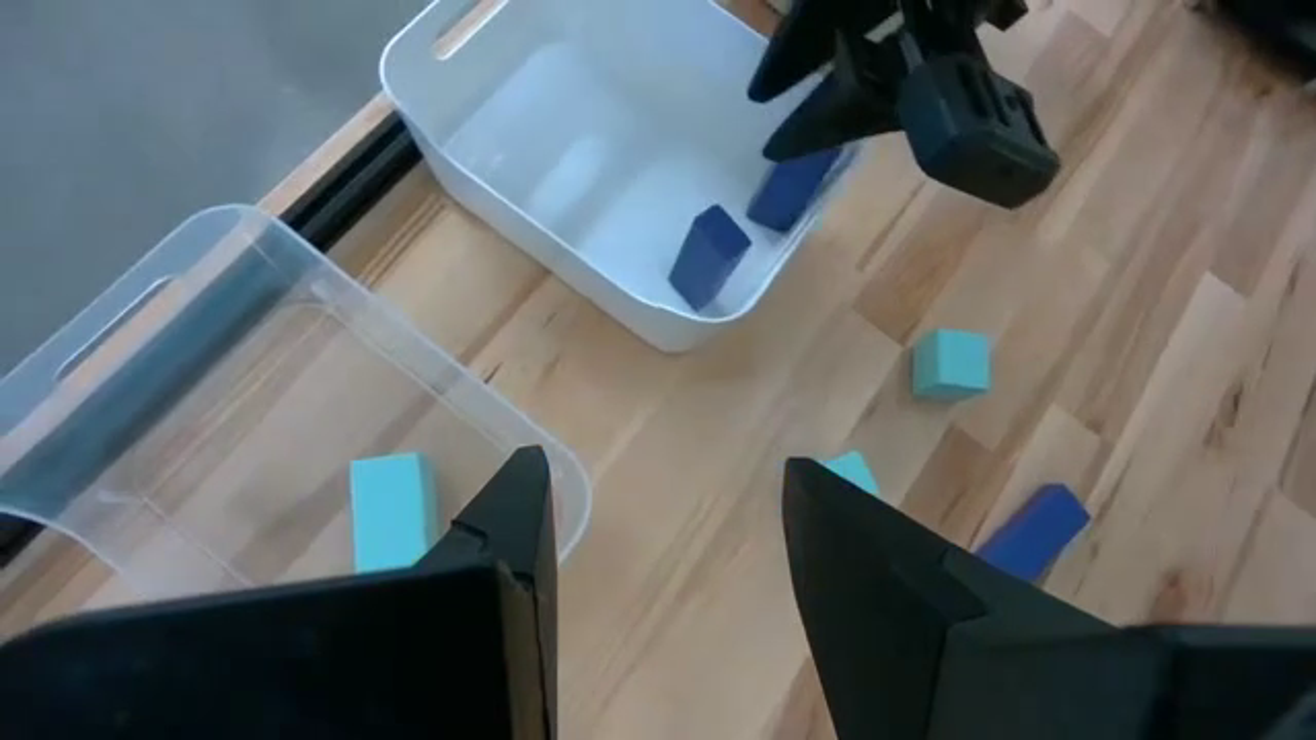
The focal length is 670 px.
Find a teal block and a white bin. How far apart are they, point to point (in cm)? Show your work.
Teal block: pixel (395, 504), depth ≈ 28.8 cm
White bin: pixel (587, 124), depth ≈ 38.0 cm
Offset across the image ≈ 21.3 cm
Depth offset = 38.0 − 28.8 = 9.2 cm
Straight-line distance = √(offset across the image² + depth offset²) = √(21.3² + 9.2²) = 23.2 cm
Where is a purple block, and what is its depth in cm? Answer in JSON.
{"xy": [714, 247], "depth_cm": 29.2}
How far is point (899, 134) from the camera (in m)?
0.414
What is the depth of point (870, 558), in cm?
7.3
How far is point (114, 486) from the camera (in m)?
0.302
